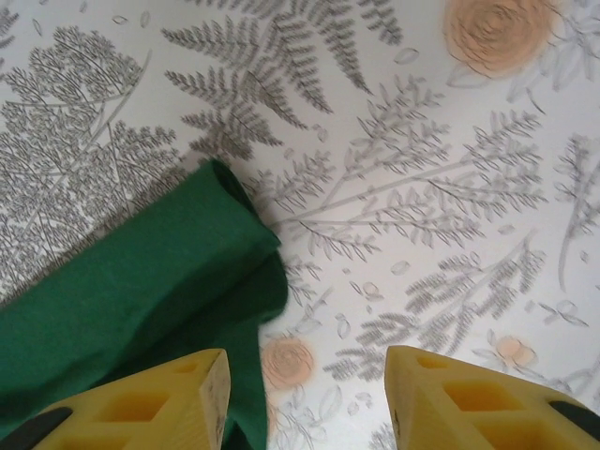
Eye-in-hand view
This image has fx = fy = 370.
- Camera distance of point x=202, y=34? Measure in cm. Answer in JSON.
- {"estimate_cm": 16.0}
- Camera-to-point x=555, y=246 range? Measure in cm. Answer in JSON.
- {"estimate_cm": 15.4}
- How far from the camera would you say point x=143, y=380 is? Measure in cm. Answer in JSON.
- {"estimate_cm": 7.3}
- 5 cm: is point x=146, y=393 farther than that from the camera? Answer in JSON.
- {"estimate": true}
- the depth at point x=327, y=327? Measure in cm. Answer in JSON.
- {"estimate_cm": 17.4}
- Point x=361, y=130 is how far from the camera? Measure in cm. Answer in JSON.
- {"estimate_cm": 15.7}
- Estimate the true distance between point x=202, y=34 and point x=143, y=380. Measure in cm. Answer in JSON.
- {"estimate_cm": 14.4}
